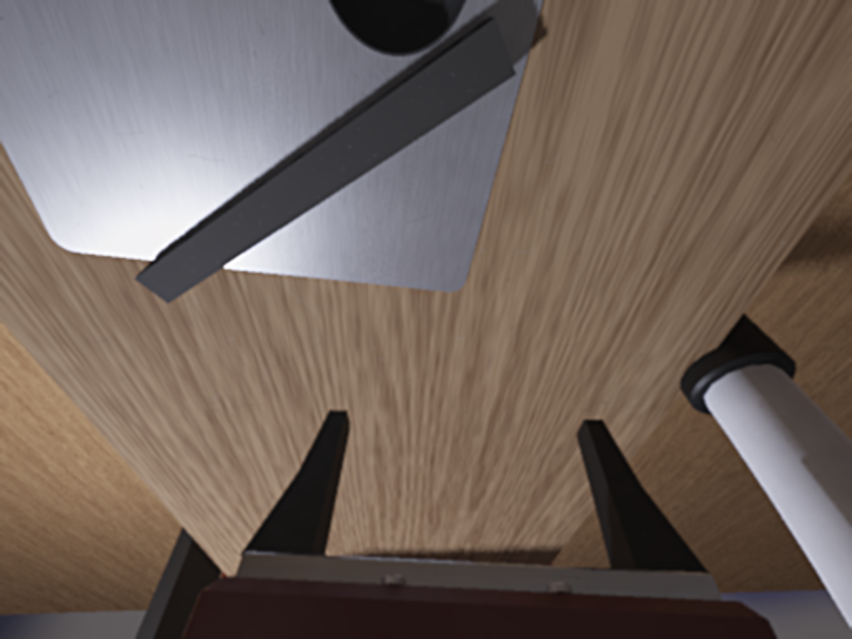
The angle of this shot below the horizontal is 50°.
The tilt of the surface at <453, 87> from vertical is 90°.
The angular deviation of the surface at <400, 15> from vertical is 90°.
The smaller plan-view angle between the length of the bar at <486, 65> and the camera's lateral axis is 31°.
